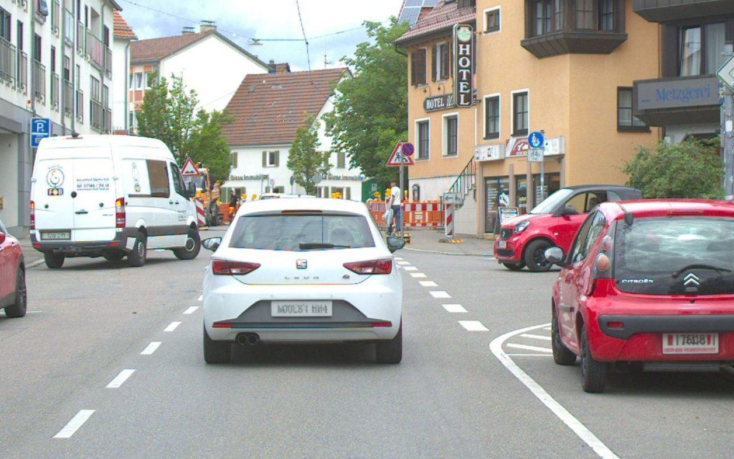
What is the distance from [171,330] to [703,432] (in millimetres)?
9309

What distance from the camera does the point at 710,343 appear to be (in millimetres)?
14872

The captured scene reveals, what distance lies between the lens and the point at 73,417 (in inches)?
533

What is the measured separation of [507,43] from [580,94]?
5.48 m

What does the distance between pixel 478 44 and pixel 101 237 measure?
85.7 feet

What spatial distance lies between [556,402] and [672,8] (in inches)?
1476

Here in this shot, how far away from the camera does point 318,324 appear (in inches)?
643

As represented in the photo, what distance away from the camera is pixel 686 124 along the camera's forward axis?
5121 centimetres

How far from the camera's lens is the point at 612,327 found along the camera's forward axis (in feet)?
49.2

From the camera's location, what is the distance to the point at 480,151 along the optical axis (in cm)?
7220

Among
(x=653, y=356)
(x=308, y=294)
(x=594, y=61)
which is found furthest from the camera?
(x=594, y=61)

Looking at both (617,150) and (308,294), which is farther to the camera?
(617,150)

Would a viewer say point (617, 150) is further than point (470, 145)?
No

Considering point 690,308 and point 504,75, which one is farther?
point 504,75

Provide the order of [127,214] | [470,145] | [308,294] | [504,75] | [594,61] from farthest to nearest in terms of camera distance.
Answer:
[470,145] → [504,75] → [594,61] → [127,214] → [308,294]

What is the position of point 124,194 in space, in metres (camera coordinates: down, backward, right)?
(-0.67, -38.82, -4.71)

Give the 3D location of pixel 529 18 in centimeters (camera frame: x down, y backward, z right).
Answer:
(-640, -6115, 496)

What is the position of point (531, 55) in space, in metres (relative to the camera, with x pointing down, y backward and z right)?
(-5.25, -60.96, 4.99)

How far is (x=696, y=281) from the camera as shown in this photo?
15037 millimetres

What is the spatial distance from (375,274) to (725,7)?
34.9m

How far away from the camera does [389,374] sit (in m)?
16.6

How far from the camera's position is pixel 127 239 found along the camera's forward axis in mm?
38671

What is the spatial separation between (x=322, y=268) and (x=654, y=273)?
2.79m
